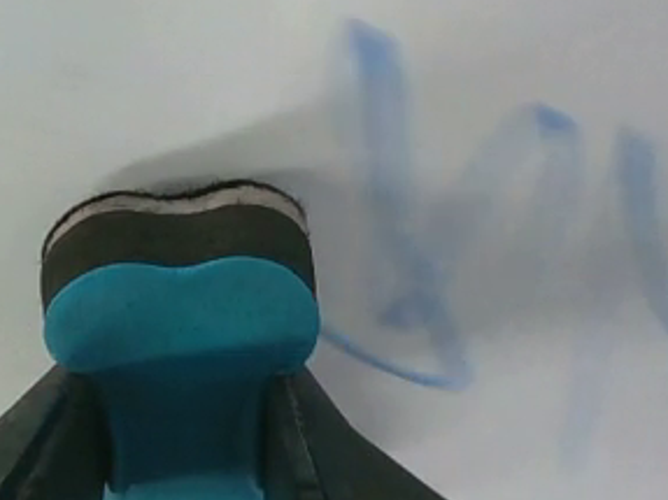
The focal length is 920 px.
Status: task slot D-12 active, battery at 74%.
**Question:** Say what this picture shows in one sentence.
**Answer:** A gripper is holding a blue and black eraser at a white surface with smeared blue marker writing on it.

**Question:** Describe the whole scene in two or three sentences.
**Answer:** A dark gripper holds a whiteboard eraser with a blue handle and a dark, layered pad against a white surface. To the right of the eraser are faint, smudged blue pen strokes. Soft shadows fall across the surface.

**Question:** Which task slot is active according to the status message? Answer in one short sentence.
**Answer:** The active task slot is D-12.

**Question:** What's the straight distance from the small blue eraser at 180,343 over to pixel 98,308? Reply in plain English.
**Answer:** Somewhere around 0.011 meters.

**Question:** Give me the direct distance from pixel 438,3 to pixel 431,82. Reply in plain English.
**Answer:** Around 0.013 meters.

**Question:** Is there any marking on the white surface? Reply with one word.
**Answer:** Yes

